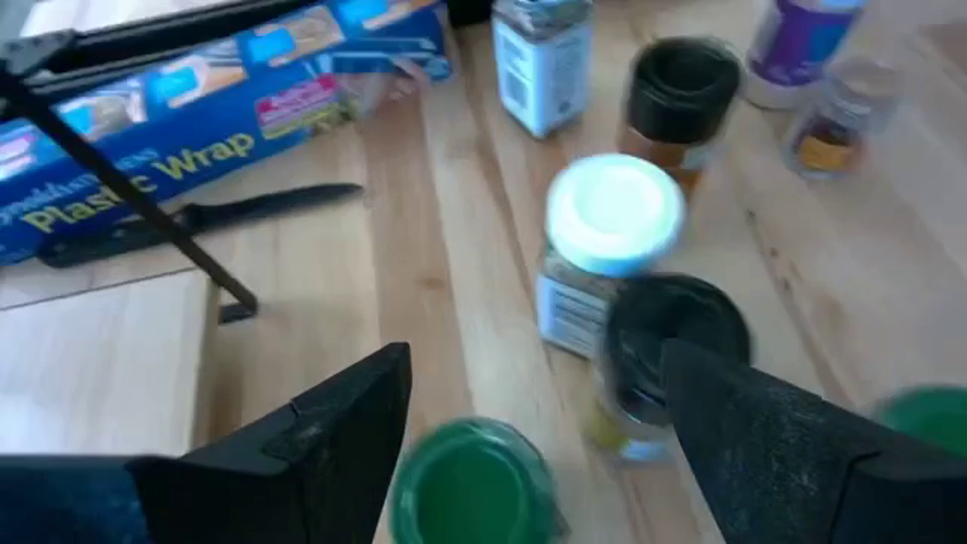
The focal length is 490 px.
In the camera image, which way should you not move to go from the green-lidded jar at x=925, y=413 toward the white-lidded jar at x=615, y=201, right or left?
right
With pixel rows counted downward from the top edge, which has the smaller row number, the white-lidded jar at x=615, y=201 or the green-lidded jar at x=925, y=413?
the white-lidded jar
Suppose the green-lidded jar at x=925, y=413 and the white-lidded jar at x=615, y=201 switched positions. On which side of the white-lidded jar at x=615, y=201 would the green-lidded jar at x=925, y=413 then be, right or left?
left
